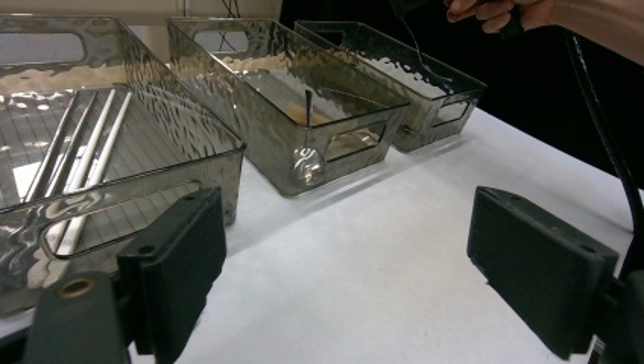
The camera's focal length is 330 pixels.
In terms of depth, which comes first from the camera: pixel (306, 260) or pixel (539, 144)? Pixel (306, 260).
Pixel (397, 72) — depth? 558 millimetres.
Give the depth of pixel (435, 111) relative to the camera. 392 millimetres.
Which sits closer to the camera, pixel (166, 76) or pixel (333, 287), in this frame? Pixel (333, 287).
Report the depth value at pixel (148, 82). 328 millimetres.
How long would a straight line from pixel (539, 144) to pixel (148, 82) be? 576 millimetres.
